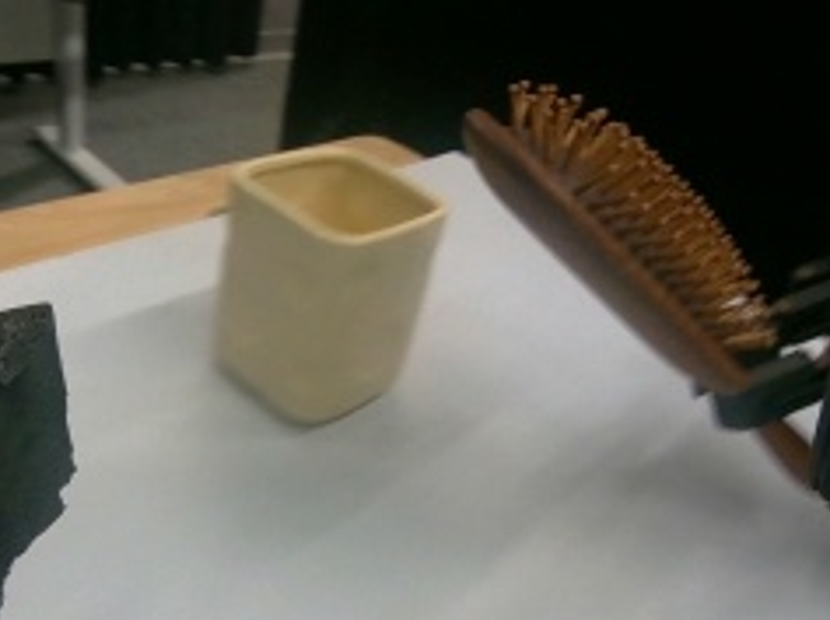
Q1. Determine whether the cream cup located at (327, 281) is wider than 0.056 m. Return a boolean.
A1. True

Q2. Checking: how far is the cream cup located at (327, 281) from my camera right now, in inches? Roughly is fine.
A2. Roughly 13 in.

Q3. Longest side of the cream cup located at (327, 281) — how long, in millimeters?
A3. Roughly 140 mm.

